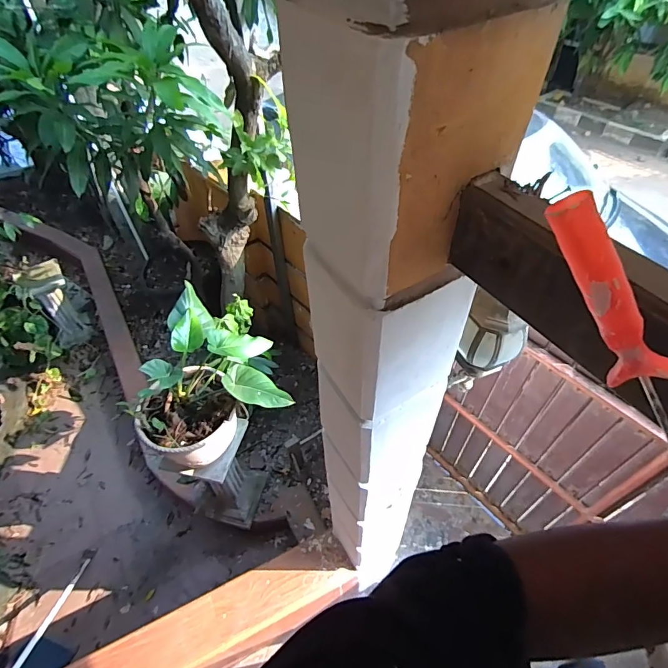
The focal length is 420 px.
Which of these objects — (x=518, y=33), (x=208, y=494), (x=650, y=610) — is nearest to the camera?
(x=650, y=610)

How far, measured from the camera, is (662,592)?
0.272 meters

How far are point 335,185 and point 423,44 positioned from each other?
0.168m

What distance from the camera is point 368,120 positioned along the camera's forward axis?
1.193 ft

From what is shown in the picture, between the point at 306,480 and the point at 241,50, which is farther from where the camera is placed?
the point at 306,480

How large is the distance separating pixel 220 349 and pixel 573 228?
4.336ft

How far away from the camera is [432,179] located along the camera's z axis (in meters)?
0.425

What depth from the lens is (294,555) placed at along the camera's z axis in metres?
1.665

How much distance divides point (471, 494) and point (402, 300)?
2.208 m

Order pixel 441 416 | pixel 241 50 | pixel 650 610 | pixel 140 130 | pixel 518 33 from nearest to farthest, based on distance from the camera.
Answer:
pixel 650 610, pixel 518 33, pixel 241 50, pixel 140 130, pixel 441 416

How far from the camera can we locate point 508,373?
1797 millimetres

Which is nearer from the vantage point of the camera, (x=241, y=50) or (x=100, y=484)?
(x=241, y=50)

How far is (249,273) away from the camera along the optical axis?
2.524m

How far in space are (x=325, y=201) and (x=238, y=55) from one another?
44.36 inches

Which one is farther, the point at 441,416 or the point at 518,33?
the point at 441,416

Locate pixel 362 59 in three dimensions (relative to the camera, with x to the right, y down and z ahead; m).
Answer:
(0.023, -0.222, 0.336)

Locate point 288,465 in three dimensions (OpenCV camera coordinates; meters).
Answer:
(-0.243, 0.706, 2.230)

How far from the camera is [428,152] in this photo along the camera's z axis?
39.7 centimetres

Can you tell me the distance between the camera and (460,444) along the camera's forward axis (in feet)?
7.788

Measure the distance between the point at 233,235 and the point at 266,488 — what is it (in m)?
1.305

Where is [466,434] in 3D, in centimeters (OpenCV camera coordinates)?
(73.1, 55.2, 228.7)

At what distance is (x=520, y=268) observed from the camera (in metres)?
0.445

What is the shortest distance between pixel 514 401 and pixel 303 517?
1184mm
